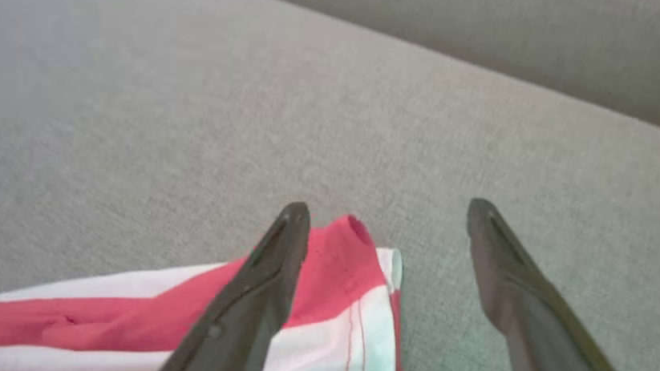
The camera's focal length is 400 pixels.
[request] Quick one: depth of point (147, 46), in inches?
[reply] It's 10.4 in away.
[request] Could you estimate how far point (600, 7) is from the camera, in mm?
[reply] It's 270 mm away.
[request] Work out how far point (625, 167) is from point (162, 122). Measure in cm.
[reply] It's about 24.8 cm.
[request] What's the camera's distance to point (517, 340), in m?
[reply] Somewhere near 0.070 m.
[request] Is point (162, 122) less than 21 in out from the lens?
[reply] yep
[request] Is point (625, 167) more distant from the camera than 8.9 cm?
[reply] yep
